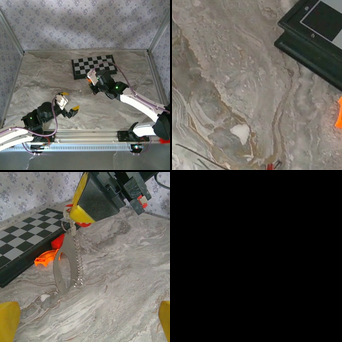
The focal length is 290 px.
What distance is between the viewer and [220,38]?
346 millimetres

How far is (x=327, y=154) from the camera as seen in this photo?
28.9 centimetres

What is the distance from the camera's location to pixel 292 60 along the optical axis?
1.105 ft

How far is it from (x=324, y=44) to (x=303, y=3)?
0.057 metres

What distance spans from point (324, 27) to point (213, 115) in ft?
0.497

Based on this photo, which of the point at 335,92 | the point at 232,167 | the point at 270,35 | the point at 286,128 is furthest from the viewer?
the point at 270,35

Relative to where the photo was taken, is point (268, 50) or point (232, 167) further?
point (268, 50)

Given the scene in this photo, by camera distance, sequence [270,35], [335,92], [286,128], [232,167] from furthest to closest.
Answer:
[270,35], [335,92], [286,128], [232,167]

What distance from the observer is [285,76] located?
32.7 centimetres

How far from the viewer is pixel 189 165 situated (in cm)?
27.9

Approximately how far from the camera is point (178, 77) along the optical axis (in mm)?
320

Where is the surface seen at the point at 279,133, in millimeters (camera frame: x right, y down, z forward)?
(24, 51, 297)

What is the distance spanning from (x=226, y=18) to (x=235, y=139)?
15.4 centimetres

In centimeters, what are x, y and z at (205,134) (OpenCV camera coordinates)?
(-5.3, 5.1, 29.3)

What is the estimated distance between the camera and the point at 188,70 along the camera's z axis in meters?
0.325

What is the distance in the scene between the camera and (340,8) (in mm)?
322

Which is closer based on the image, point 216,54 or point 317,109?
point 317,109

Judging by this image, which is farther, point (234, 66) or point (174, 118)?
point (234, 66)

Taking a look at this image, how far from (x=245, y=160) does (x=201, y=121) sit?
0.203 ft

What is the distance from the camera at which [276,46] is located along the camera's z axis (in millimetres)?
343

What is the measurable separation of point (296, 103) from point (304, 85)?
0.082ft

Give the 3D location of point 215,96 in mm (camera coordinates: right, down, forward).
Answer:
(-45, 13, 312)

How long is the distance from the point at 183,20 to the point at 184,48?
40mm
